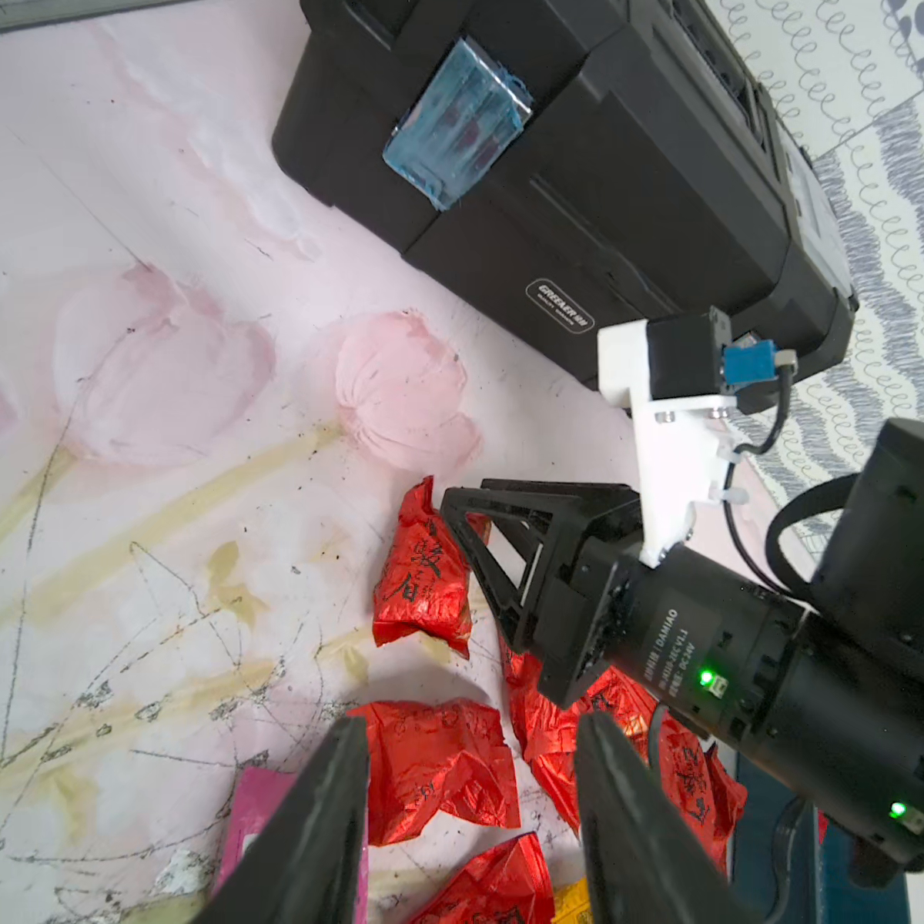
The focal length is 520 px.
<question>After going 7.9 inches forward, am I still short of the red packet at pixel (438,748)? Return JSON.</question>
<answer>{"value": false}</answer>
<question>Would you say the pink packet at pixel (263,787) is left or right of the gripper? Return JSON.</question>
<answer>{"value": "left"}</answer>
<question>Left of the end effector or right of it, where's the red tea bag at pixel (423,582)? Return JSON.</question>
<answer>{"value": "left"}</answer>
